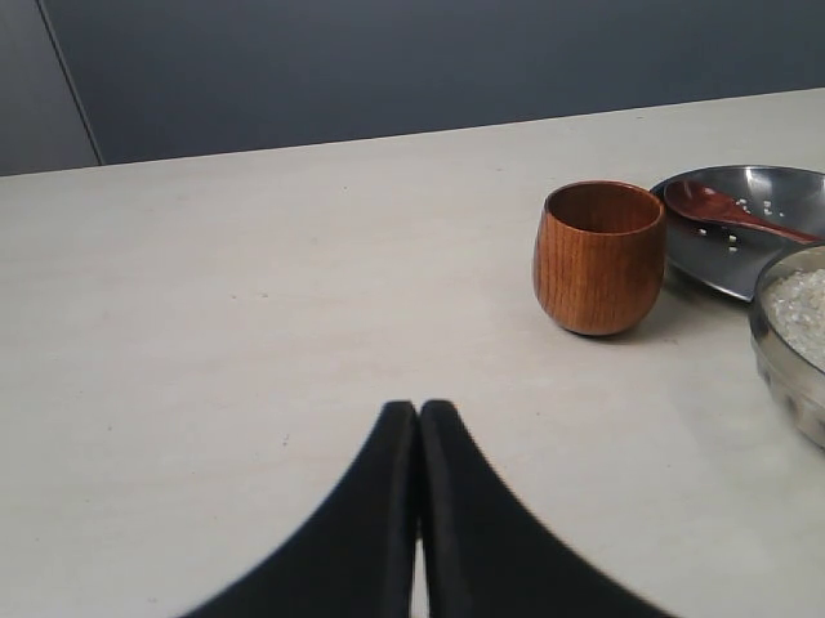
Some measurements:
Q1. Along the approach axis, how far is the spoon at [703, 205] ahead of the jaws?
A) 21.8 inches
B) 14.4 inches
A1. B) 14.4 inches

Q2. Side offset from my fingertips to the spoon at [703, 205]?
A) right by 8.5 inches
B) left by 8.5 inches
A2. A) right by 8.5 inches

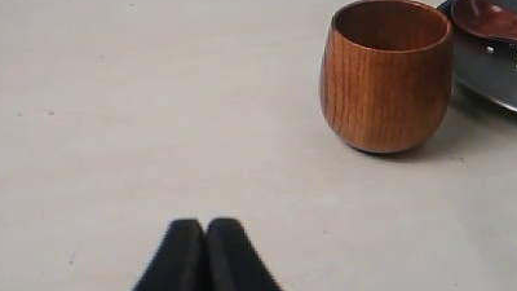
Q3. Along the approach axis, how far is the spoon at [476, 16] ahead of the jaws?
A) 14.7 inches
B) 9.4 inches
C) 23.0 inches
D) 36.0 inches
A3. A) 14.7 inches

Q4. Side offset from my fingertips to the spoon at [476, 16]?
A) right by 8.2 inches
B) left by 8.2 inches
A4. A) right by 8.2 inches

